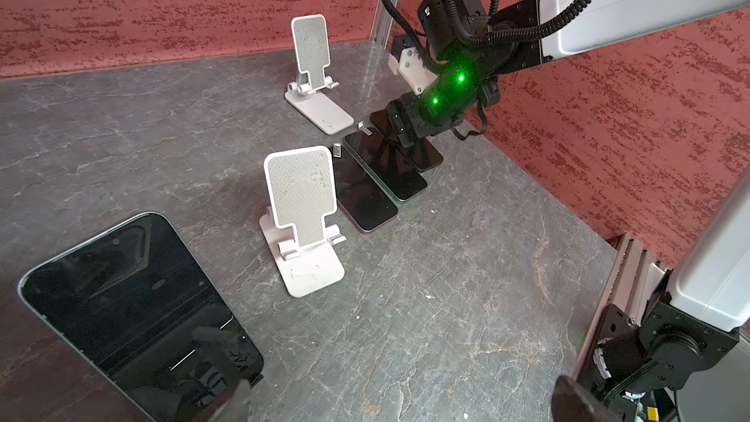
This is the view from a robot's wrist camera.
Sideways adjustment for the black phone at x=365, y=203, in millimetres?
52 millimetres to the left
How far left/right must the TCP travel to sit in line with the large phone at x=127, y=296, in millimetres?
164 millimetres to the left
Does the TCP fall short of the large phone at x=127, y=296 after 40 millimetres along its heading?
Yes
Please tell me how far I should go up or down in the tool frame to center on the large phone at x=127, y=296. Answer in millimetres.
30 millimetres down
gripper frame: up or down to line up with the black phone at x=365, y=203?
Down
